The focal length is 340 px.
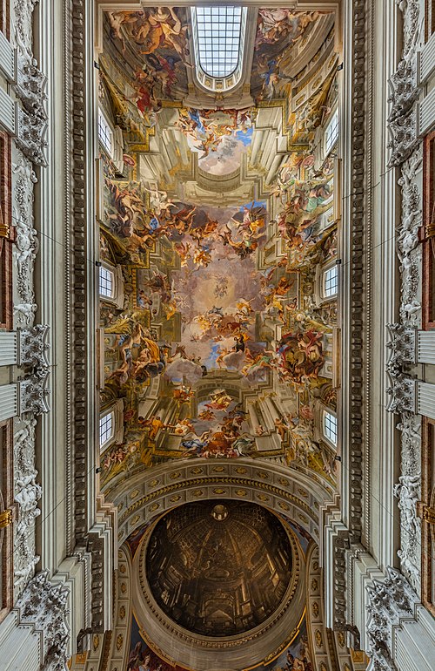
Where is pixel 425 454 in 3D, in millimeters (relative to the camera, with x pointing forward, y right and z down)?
(6875, 4256, 2426)

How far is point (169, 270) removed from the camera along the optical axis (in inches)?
531

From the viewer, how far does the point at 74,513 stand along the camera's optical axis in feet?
29.5

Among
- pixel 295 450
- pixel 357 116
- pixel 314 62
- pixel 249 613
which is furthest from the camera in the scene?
pixel 249 613

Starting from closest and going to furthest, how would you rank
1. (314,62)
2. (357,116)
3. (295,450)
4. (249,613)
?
(357,116), (314,62), (295,450), (249,613)

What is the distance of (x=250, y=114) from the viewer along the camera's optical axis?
38.4 feet

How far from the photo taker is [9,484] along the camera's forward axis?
6.77m

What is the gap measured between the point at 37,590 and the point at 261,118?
1485 cm

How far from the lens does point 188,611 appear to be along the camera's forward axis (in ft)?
48.8

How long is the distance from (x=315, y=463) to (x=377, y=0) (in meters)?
12.8

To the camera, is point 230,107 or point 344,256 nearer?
point 344,256

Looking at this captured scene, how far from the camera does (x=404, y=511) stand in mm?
7527

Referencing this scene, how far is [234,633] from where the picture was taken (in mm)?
14664

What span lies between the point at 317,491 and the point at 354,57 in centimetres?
1228

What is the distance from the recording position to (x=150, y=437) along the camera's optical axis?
1277 centimetres

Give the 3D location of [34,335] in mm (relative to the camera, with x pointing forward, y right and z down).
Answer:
(7105, -3866, -9)

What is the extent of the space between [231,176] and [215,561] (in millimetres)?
16964

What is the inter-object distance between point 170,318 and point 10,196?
25.2ft

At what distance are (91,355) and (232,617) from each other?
13932 mm

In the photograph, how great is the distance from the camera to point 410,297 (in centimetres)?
714

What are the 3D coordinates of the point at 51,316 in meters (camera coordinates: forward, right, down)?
(7.75, -3.81, -0.43)

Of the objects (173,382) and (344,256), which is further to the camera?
(173,382)
